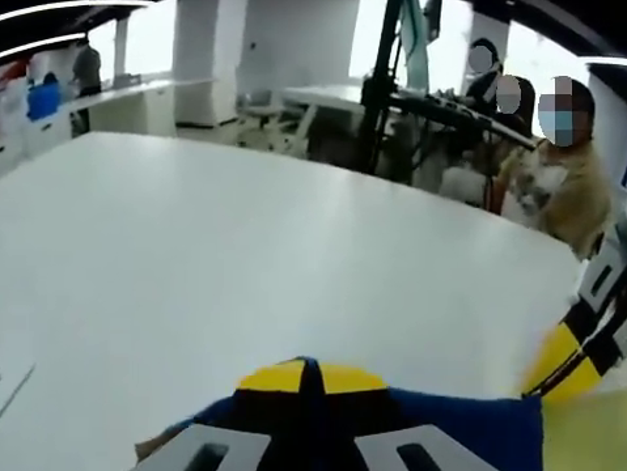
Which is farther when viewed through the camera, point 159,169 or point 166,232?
point 159,169

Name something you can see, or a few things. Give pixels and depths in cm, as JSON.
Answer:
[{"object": "dark stand", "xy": [384, 67], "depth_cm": 49.4}]

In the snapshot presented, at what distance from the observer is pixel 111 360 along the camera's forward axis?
5.01 inches

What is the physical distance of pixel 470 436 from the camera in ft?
0.339

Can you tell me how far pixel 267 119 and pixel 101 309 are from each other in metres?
3.025

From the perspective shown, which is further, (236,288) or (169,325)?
(236,288)

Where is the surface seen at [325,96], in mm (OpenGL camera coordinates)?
(79, 920, -1672)

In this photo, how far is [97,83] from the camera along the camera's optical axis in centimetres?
254.2

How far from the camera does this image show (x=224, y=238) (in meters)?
0.249

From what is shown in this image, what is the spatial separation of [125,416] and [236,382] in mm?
71

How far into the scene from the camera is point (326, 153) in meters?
2.033

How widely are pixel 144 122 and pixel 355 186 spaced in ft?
8.356

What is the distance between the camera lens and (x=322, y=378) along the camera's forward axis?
0.094m

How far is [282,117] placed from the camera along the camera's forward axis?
2153 millimetres

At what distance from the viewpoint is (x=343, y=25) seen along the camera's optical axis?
336.0 centimetres

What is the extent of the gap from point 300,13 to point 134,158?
4.511m

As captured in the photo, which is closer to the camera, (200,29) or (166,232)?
(166,232)

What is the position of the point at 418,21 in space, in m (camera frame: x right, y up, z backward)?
(0.183, 0.376, -0.353)
